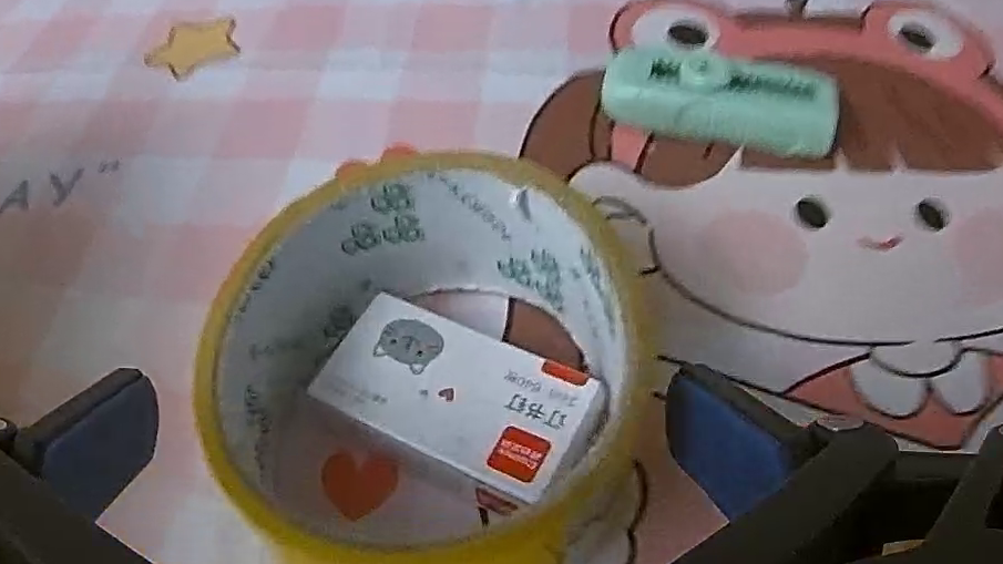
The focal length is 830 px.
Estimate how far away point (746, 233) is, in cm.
20.3
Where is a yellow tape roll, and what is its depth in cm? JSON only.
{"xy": [451, 218], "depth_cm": 18.3}
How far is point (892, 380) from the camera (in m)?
0.17
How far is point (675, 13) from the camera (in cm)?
27.3
